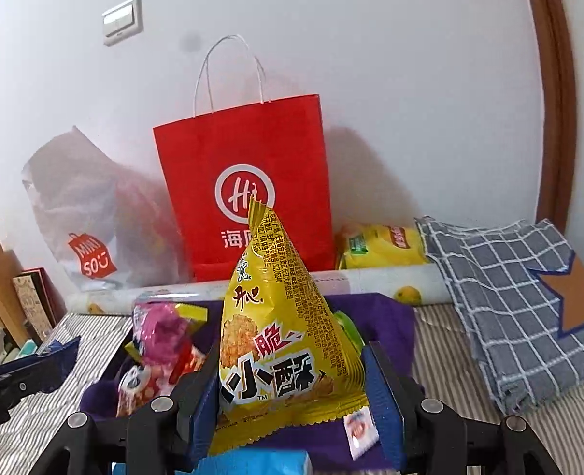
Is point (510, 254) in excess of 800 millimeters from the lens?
no
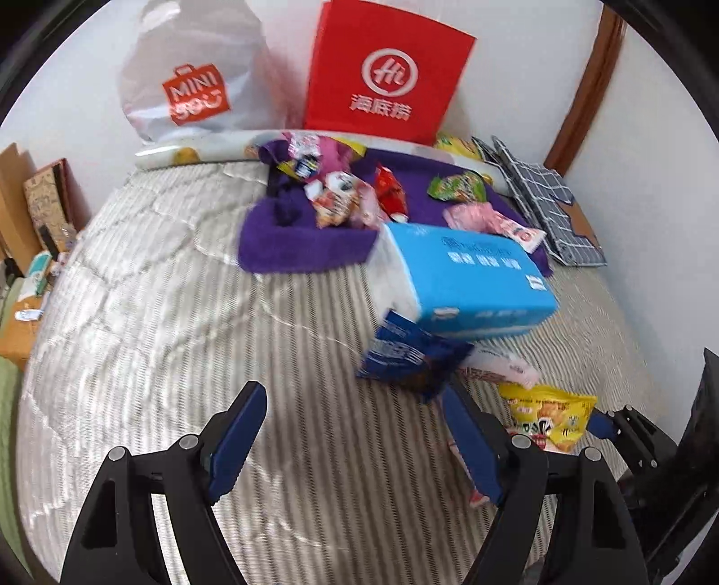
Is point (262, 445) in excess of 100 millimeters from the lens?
yes
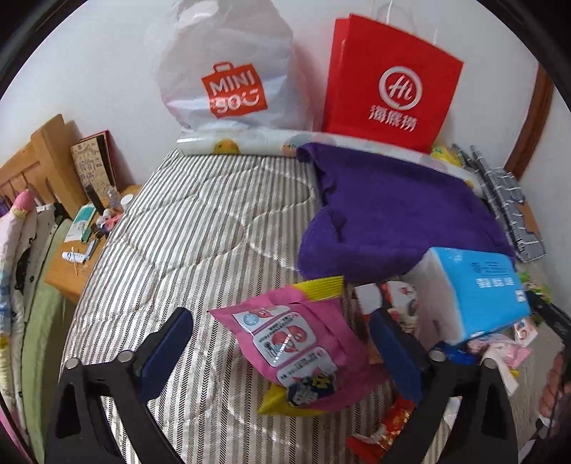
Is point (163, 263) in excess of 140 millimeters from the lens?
yes
